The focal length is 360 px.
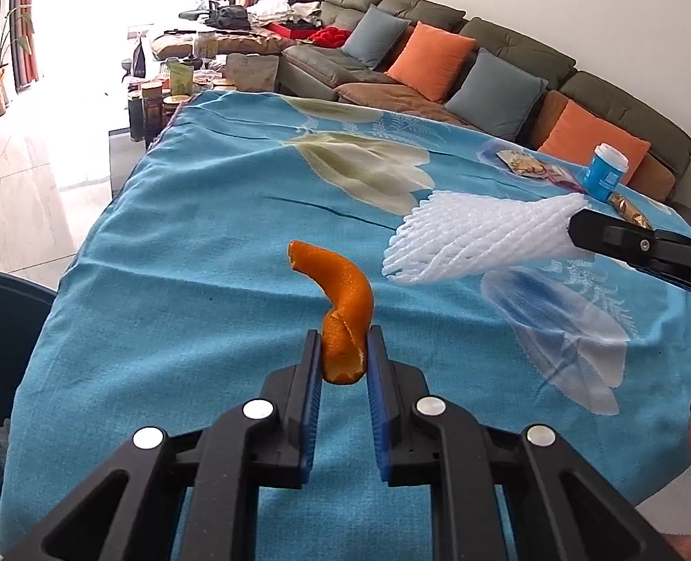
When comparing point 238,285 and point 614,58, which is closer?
point 238,285

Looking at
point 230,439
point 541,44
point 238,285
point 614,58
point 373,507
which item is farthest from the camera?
point 541,44

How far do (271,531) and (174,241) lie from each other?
0.583ft

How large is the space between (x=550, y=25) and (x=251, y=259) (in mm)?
2067

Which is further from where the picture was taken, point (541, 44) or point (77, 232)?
point (541, 44)

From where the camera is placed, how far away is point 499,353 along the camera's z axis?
0.209 m

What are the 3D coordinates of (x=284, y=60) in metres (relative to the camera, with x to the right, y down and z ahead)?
(-0.390, -1.377, 1.951)

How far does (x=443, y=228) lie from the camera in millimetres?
192

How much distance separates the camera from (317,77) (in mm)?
1723

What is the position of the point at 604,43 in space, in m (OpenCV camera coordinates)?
(1.287, -1.114, 1.131)

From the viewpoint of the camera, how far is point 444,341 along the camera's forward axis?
207 millimetres

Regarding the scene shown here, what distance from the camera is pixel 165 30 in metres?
2.004

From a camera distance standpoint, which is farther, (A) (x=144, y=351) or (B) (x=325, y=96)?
(B) (x=325, y=96)

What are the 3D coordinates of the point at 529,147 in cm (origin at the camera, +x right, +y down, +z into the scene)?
(83.0, -57.9, 139.0)

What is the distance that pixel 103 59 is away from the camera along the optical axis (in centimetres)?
258.2

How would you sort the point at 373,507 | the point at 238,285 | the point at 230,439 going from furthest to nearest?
the point at 238,285 → the point at 373,507 → the point at 230,439

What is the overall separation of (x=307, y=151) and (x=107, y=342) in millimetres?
226

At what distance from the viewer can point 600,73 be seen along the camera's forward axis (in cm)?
122.3

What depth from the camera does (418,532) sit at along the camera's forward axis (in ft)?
0.421

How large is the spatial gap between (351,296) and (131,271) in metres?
0.143

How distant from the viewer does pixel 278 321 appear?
19.3 cm

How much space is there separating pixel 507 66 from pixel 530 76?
0.409 ft

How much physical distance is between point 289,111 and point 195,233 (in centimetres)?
23.9
